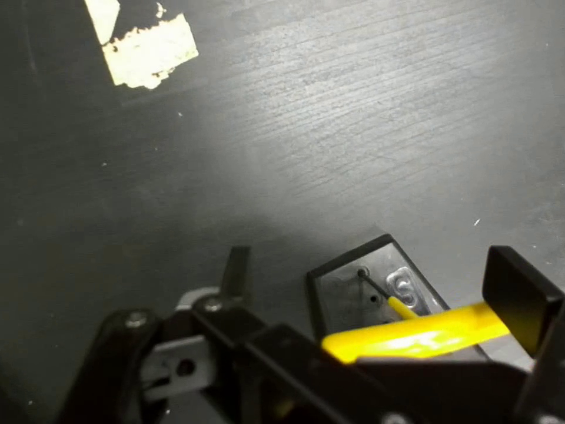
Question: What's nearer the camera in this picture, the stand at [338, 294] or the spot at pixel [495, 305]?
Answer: It looks like the spot at pixel [495, 305] is nearer.

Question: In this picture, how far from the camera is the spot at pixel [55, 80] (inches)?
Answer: Around 9.3in.

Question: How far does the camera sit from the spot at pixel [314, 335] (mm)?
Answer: I'd say 259mm.

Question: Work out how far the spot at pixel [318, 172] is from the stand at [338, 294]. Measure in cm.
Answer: Just about 7.3cm.

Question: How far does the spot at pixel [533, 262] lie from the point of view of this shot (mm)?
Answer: Around 274mm.

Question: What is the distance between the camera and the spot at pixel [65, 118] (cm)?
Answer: That's 23.8cm.

